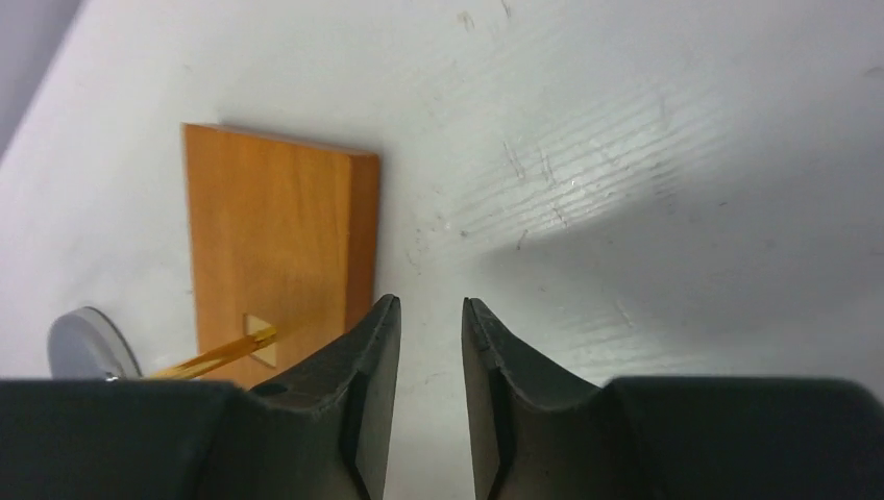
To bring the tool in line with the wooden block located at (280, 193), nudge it left.
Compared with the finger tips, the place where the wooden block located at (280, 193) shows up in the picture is higher.
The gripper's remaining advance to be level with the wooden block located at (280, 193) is 7 cm.
